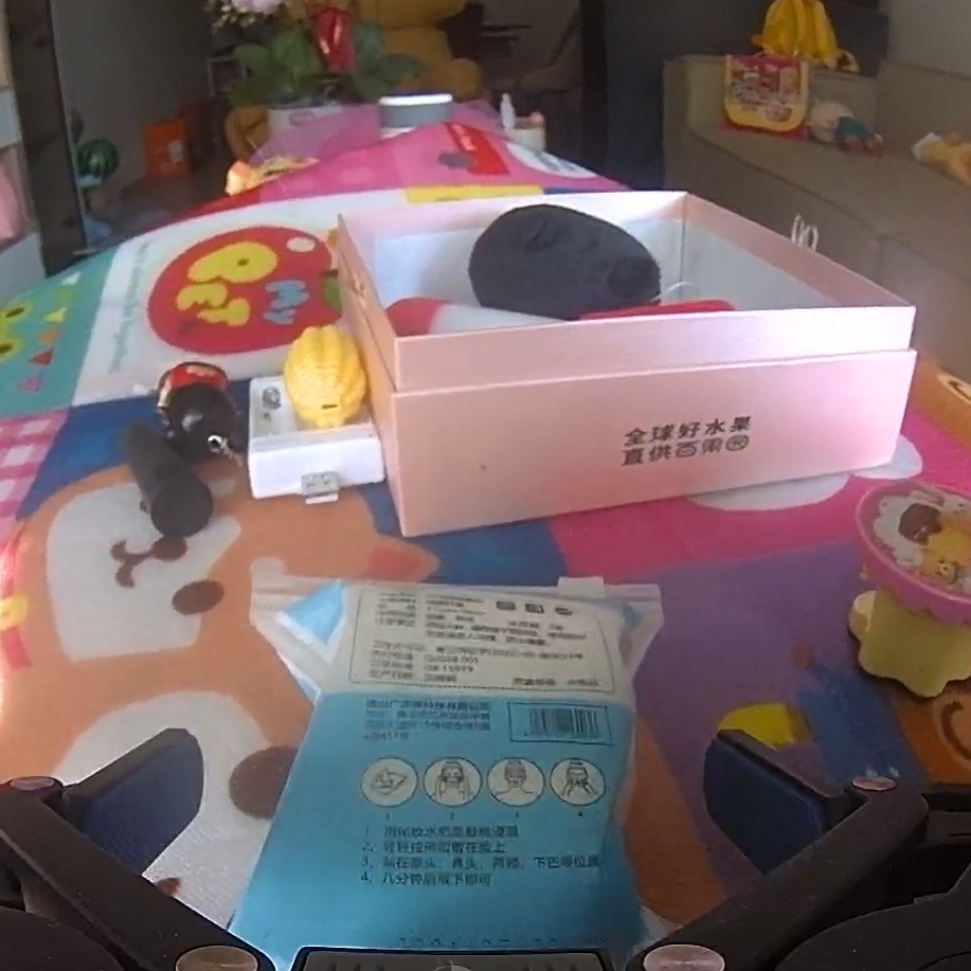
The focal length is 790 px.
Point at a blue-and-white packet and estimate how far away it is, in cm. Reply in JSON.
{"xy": [448, 745], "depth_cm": 13.4}
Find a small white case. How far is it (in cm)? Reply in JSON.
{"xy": [316, 460], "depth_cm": 27.6}
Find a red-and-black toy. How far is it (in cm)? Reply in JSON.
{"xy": [199, 401], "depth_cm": 30.1}
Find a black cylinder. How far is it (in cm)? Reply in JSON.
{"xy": [173, 486], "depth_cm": 26.2}
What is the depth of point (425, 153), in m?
0.55
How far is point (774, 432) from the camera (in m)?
0.26
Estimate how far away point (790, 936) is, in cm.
6.4
